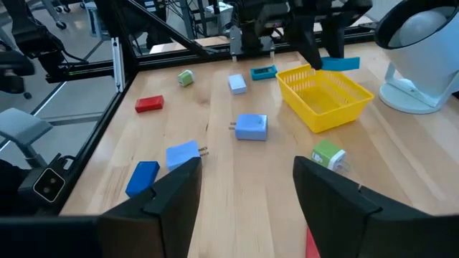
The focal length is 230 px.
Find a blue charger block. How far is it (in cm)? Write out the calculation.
Position in the image: (251, 129)
Opposite edges: (235, 127), (267, 127)
Span in the image = 267 - 235 = 32 px
Real span ≈ 5.6 cm
Depth = focal length · real span / span in the image = 230 · 5.6 / 32 = 40.2 cm
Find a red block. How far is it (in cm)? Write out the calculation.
Position in the image: (152, 103)
Opposite edges: (135, 106), (163, 101)
Span in the image = √((163 - 135)² + (106 - 101)²) = 28 px
Real span ≈ 6.6 cm
Depth = focal length · real span / span in the image = 230 · 6.6 / 28 = 54.2 cm
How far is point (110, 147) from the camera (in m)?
0.468
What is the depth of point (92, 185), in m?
0.401
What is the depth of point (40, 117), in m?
2.181
